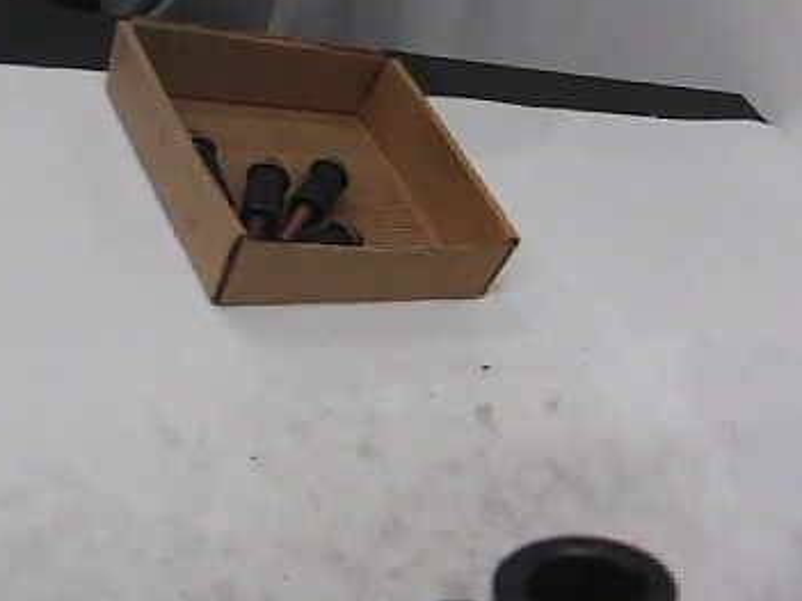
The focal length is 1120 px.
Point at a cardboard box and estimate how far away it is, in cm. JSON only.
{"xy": [295, 101], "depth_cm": 62.0}
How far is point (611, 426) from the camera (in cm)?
55.4
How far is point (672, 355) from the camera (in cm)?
62.9
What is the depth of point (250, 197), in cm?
52.6
